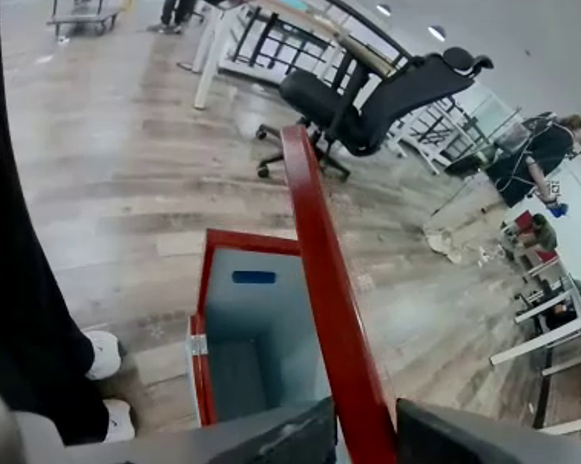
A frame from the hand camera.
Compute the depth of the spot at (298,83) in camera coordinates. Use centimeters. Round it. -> 106 cm
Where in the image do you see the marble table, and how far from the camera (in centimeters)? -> I can't spot any marble table.
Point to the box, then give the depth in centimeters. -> (246,342), 69 cm
